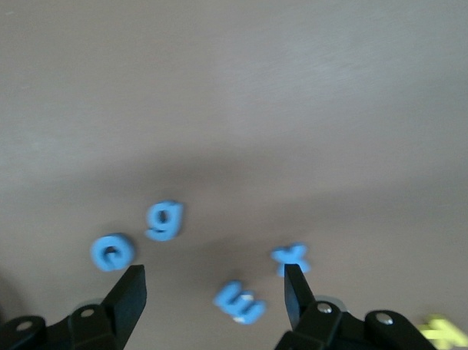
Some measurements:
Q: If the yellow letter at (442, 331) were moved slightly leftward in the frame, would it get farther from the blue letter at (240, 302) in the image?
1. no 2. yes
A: 1
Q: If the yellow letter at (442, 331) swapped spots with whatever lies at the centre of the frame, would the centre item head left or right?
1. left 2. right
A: 2
